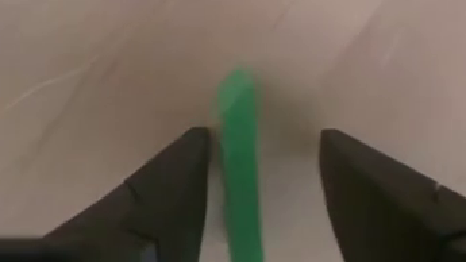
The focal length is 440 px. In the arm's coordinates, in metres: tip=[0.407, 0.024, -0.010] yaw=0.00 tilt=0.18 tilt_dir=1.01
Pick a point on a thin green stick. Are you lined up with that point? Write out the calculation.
Thin green stick: pixel (239, 174)
Going straight down, the gripper lands at: (256, 151)
Gap right in the picture ≈ -0.005 m
Gap up in the picture ≈ -0.004 m
Picture right, in the arm's axes = (cos(yaw), sin(yaw)) = (cos(0.00), sin(0.00)) = (1.000, 0.000)
Picture up, in the arm's axes = (-sin(yaw), cos(yaw)) = (0.000, 1.000)
Move = gap right × picture right + gap up × picture up = -0.005 × (1.000, 0.000) + (-0.004) × (0.000, 1.000) = (-0.005, -0.004) m
New position = tip + move = (0.407, 0.024) + (-0.005, -0.004) = (0.402, 0.020) m
Length of the move = √((-0.005)² + (-0.004)²) = 0.006 m
Lined up (within 0.02 m)? 0.006 < 0.02, so yes
